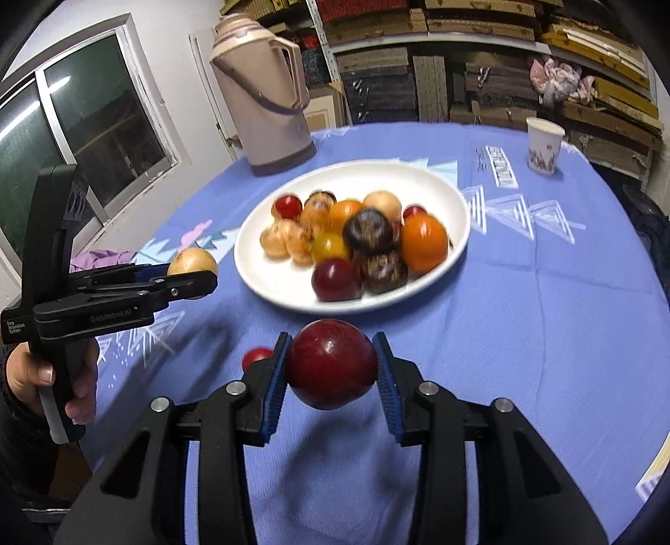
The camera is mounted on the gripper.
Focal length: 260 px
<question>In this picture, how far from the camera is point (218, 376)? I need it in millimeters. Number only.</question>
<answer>206</answer>
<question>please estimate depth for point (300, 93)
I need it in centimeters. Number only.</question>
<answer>42.2</answer>
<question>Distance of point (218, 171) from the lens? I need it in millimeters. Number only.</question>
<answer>1401</answer>
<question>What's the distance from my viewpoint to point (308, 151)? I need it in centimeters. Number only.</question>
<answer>51.3</answer>
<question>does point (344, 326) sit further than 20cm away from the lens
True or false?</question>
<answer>False</answer>
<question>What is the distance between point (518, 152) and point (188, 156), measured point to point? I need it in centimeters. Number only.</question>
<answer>152.6</answer>
